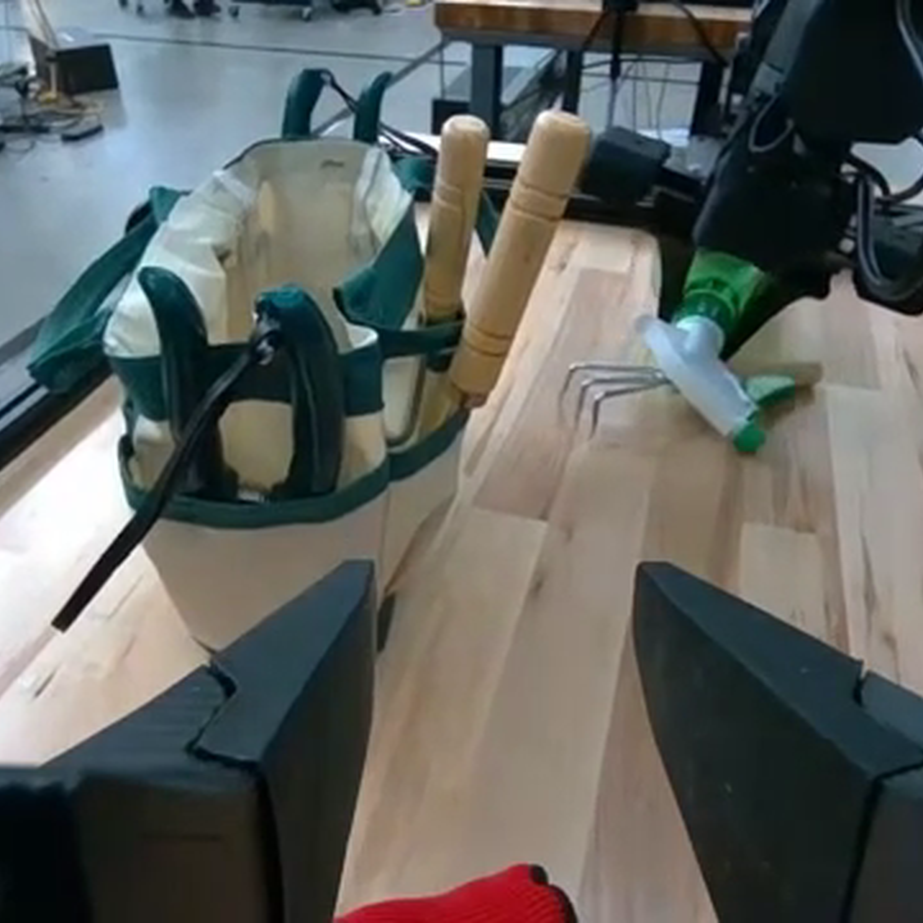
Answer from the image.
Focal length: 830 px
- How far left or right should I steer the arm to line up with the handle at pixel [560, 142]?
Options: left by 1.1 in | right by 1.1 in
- right by 1.1 in
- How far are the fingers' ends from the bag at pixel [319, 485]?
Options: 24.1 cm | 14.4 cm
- 14.4 cm
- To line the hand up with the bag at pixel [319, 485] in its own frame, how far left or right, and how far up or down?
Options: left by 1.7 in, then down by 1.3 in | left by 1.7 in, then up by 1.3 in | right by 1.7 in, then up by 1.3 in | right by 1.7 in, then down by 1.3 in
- left by 1.7 in, then down by 1.3 in
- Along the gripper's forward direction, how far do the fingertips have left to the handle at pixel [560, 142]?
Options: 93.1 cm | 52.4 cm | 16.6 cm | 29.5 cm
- 16.6 cm
